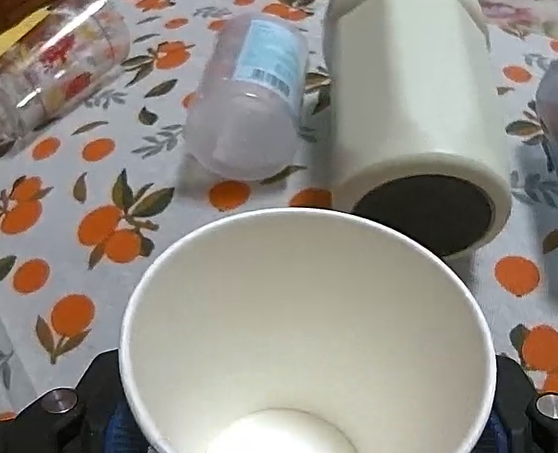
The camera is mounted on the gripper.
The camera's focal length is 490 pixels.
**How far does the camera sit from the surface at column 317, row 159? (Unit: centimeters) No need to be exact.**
About 25cm.

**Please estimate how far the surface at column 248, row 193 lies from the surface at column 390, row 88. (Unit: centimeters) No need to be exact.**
approx 10cm

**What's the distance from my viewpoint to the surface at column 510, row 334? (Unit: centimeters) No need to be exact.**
Roughly 17cm from the viewpoint.

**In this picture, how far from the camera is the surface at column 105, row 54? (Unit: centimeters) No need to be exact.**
About 31cm from the camera.

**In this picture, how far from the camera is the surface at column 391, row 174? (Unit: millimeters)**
157mm from the camera.

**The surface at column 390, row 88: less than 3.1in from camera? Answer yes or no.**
No

